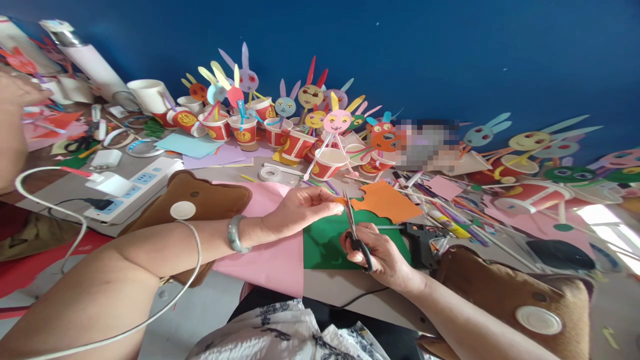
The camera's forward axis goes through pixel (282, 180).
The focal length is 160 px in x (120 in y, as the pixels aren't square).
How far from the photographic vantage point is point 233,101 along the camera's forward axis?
0.349 meters

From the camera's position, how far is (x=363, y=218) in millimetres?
341

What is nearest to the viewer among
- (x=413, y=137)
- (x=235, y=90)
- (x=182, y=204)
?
(x=182, y=204)

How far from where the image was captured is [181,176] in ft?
0.997

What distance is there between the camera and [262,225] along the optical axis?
211 mm

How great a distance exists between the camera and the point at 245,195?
0.307 metres

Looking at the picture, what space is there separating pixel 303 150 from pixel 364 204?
0.716ft

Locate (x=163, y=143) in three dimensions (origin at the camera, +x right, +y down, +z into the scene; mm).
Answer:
(-317, -130, 426)

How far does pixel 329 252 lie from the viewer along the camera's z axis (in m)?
0.287

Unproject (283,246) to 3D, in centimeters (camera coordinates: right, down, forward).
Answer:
(0.3, 15.4, 27.6)

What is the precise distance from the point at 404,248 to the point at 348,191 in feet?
0.575

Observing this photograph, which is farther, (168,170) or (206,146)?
(206,146)

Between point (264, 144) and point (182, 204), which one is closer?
point (182, 204)

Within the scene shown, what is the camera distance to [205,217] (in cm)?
26.8

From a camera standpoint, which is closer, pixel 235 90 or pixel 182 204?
pixel 182 204

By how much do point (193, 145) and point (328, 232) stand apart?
1.446 ft

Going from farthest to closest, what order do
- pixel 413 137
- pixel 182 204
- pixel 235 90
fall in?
pixel 413 137, pixel 235 90, pixel 182 204

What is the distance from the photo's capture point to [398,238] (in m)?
0.319

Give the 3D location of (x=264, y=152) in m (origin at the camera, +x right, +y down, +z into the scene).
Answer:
(-0.047, -0.102, 0.449)

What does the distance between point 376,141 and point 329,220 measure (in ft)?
0.767

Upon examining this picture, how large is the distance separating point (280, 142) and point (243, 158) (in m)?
0.116

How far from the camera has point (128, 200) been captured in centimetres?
29.8

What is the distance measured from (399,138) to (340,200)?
1.092 feet
